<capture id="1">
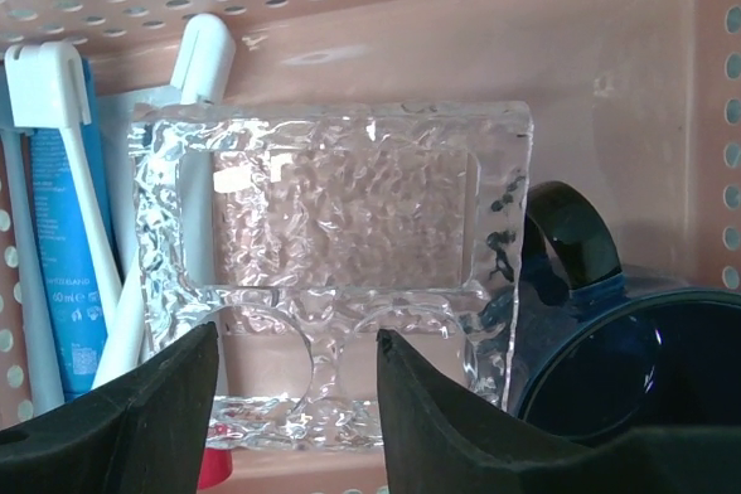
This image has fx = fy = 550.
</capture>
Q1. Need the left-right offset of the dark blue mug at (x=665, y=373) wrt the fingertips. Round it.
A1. Right: 14 cm

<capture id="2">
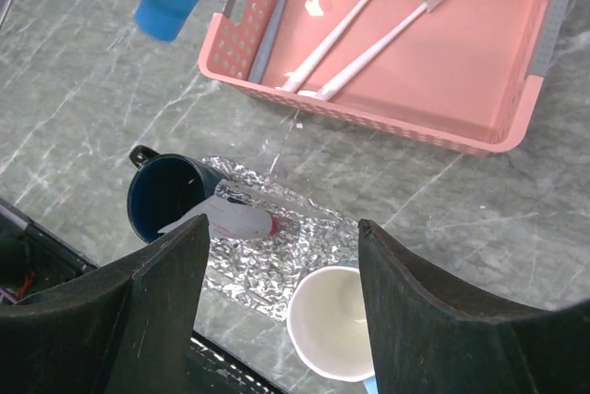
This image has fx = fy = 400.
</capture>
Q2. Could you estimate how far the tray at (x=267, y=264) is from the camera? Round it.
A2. Approx. 43 cm

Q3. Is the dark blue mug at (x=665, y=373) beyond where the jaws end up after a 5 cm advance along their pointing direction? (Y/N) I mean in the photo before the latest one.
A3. N

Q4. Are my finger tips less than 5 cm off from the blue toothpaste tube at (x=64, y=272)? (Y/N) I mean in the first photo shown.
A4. N

